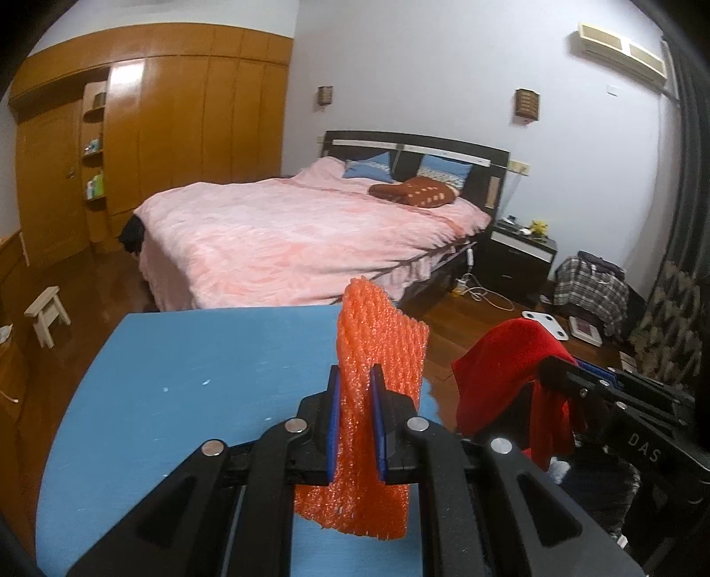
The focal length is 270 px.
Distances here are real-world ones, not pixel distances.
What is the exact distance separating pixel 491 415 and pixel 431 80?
2599 mm

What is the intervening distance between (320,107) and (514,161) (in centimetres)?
219.5

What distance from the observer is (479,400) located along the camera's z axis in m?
0.181

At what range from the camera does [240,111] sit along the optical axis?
94.89 inches

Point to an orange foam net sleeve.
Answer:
(382, 346)

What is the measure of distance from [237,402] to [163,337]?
0.725ft

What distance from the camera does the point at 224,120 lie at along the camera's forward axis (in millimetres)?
2323

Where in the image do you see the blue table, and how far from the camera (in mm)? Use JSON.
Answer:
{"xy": [178, 377], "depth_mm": 337}

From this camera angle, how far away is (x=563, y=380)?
0.398 ft

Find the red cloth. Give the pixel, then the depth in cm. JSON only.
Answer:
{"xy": [506, 369], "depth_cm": 16.5}

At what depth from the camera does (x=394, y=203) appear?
149.4 cm

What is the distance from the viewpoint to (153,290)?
114.4cm

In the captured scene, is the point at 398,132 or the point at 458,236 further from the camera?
the point at 398,132

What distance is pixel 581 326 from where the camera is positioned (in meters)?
1.412

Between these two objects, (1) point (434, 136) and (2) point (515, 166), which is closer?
(2) point (515, 166)

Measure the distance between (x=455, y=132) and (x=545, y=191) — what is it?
2.844 ft

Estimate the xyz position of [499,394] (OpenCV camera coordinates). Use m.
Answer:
(0.102, 0.065, 0.165)

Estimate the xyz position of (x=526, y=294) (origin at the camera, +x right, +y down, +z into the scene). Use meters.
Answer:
(1.186, -0.055, 1.620)

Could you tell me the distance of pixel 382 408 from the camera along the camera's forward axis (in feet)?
0.295

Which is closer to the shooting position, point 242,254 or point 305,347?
point 305,347
